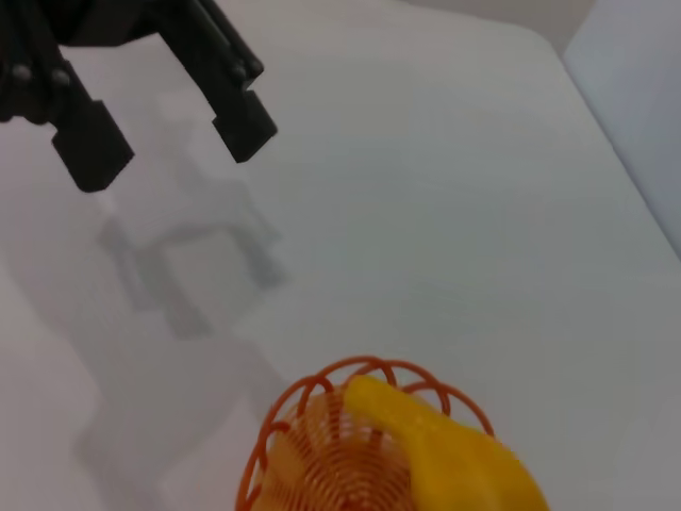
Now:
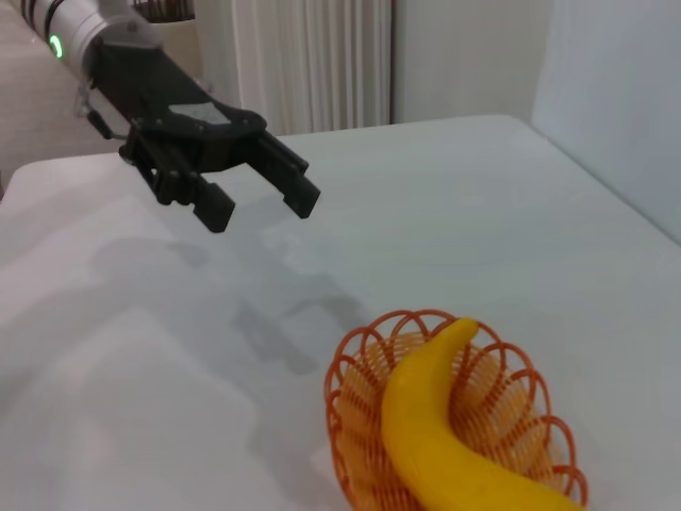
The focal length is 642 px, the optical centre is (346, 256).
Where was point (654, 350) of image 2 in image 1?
[652, 444]
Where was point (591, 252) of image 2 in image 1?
[600, 271]
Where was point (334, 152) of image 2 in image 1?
[313, 16]
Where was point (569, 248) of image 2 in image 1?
[577, 257]
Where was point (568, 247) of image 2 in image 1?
[576, 255]
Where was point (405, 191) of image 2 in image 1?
[395, 108]
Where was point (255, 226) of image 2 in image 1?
[184, 107]
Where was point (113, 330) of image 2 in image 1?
out of view
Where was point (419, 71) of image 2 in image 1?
out of view
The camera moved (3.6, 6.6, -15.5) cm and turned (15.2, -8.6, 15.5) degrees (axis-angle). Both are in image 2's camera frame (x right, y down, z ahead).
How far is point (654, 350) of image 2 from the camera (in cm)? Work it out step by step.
In image 1: (652, 444)
Lens distortion: small
Without the rotation = (652, 444) rotated by (-15.2, 8.6, -15.5) degrees = (899, 550)
Disparity in x = 899 − 654 = 245 px
Pixels from centre = 899 − 346 = 553 px
Depth = (focal length × move right − pixels from centre × move ahead) ÷ disparity = (642 × 3.6 − 553 × (-15.5)) ÷ 245 = (2311.2 − (-8571.5)) ÷ 245 = 10882.7 ÷ 245 = 44.4 cm
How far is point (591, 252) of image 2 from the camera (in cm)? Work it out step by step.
In image 1: (600, 271)
Lens distortion: small
Without the rotation = (600, 271) rotated by (-15.2, 8.6, -15.5) degrees = (747, 361)
Disparity in x = 747 − 591 = 156 px
Pixels from centre = 747 − 346 = 401 px
Depth = (focal length × move right − pixels from centre × move ahead) ÷ disparity = (642 × 3.6 − 401 × (-15.5)) ÷ 156 = (2311.2 − (-6215.5)) ÷ 156 = 8526.7 ÷ 156 = 54.7 cm
